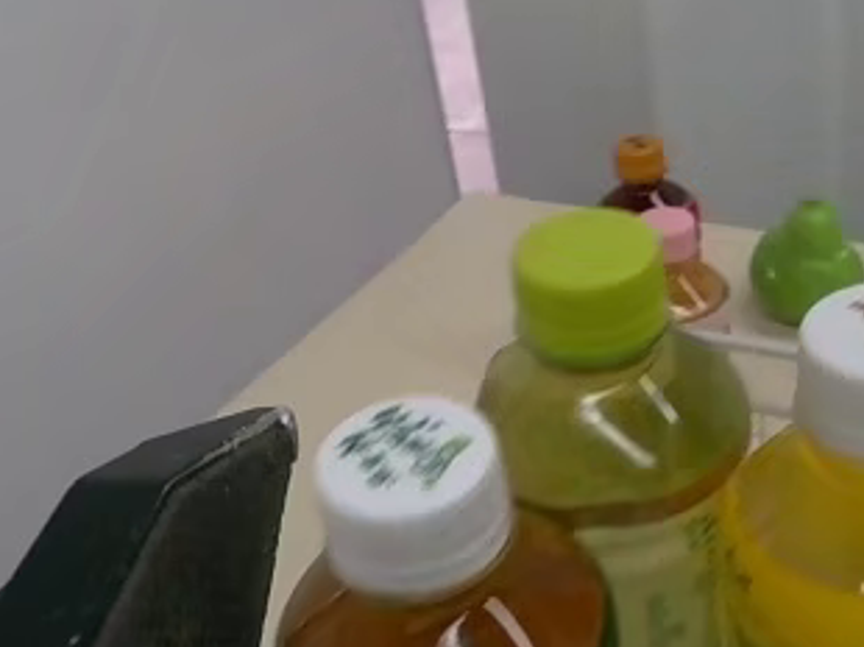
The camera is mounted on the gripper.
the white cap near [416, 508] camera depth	18.8 centimeters.
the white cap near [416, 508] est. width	3.2 centimeters.
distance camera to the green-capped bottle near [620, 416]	23.7 centimeters.
